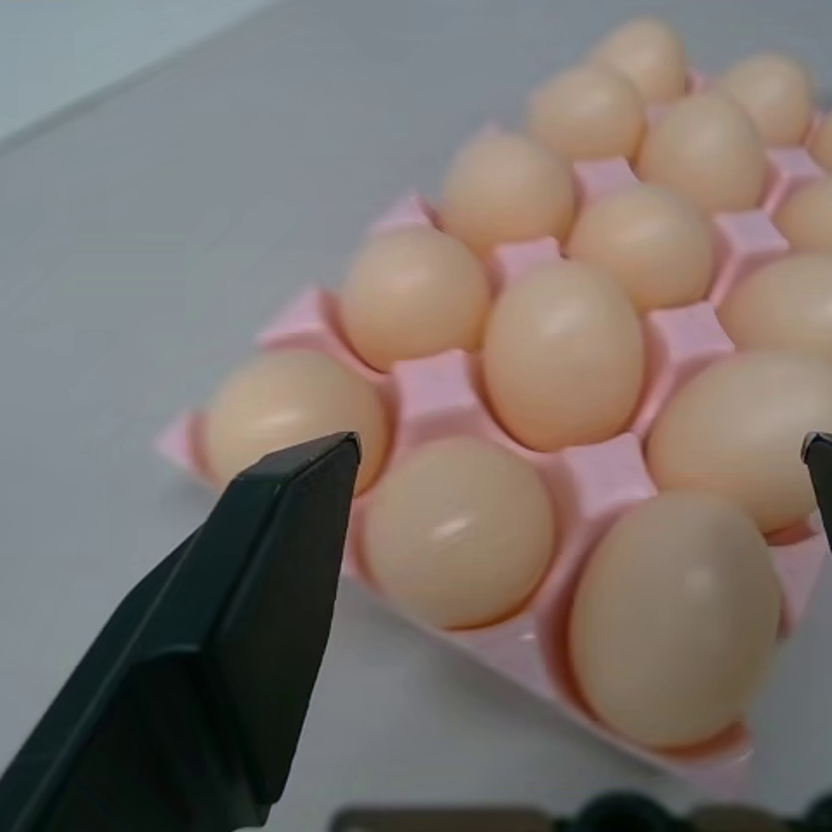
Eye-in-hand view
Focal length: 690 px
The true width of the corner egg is 1.4 inches.
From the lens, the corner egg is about 4.5 inches away.
